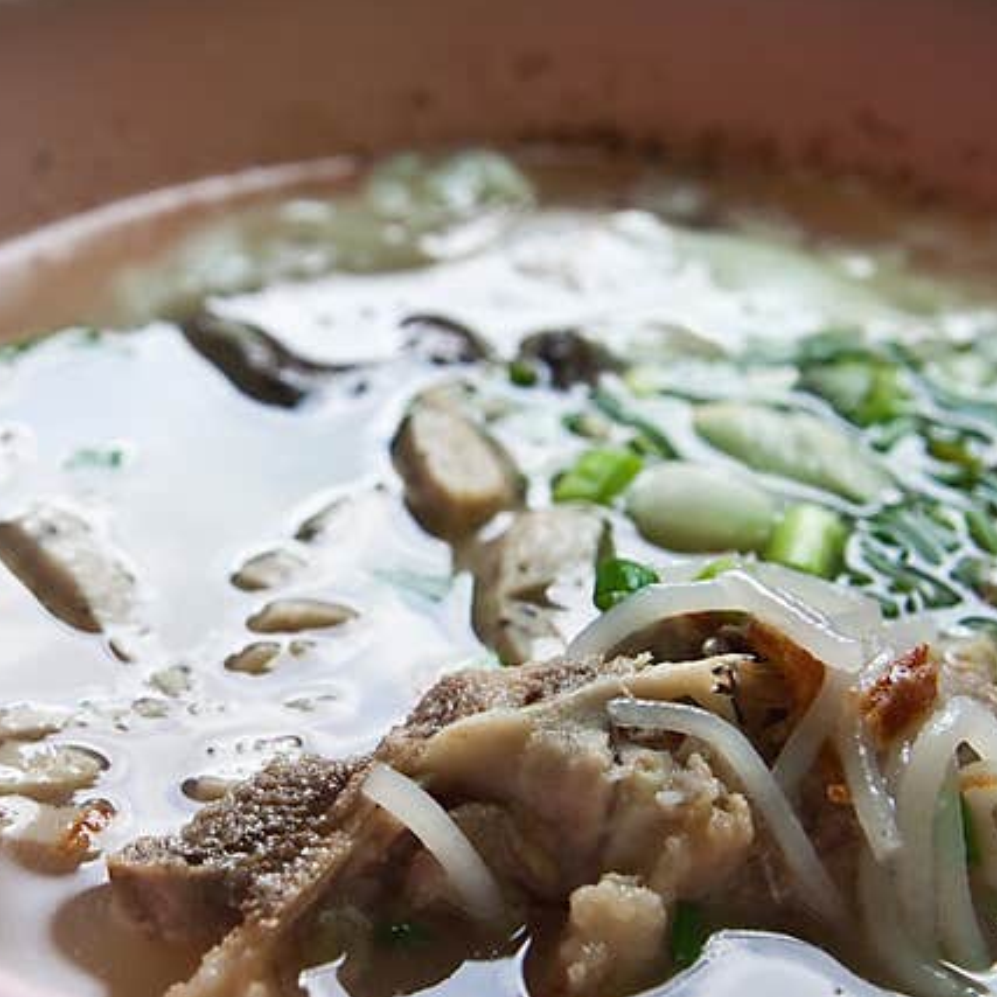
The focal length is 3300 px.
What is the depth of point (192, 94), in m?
0.38
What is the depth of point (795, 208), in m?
0.38
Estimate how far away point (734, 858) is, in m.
0.26
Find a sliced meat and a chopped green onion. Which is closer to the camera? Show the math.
Sliced meat: at (498, 802), depth: about 26.7 cm
Chopped green onion: at (792, 447), depth: about 32.6 cm
Compare the depths: 26.7 < 32.6
Closer: sliced meat
